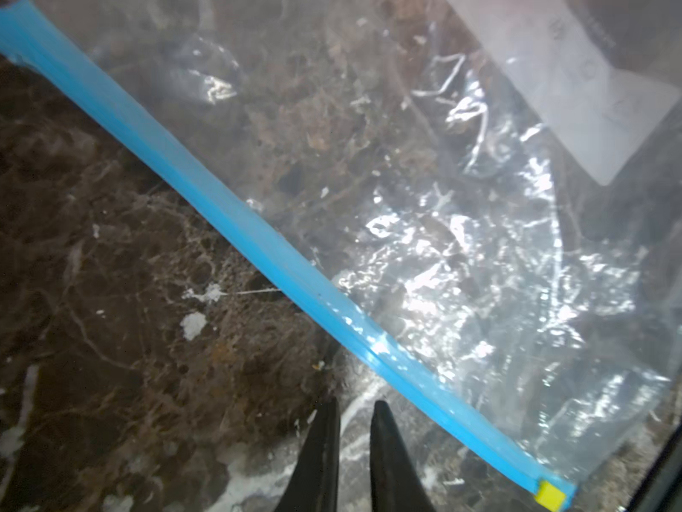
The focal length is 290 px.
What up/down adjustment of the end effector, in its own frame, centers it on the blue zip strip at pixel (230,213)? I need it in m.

up 0.053 m

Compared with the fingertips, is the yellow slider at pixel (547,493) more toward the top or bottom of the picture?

bottom

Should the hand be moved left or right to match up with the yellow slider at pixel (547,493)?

right

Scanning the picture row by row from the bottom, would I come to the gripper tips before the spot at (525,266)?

yes

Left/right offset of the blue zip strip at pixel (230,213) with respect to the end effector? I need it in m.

left 0.045 m

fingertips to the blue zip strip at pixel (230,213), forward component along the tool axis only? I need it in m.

0.038 m

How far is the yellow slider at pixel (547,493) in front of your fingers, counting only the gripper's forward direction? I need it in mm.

11 mm

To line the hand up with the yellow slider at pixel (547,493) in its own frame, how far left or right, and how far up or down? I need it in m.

right 0.094 m, then down 0.070 m

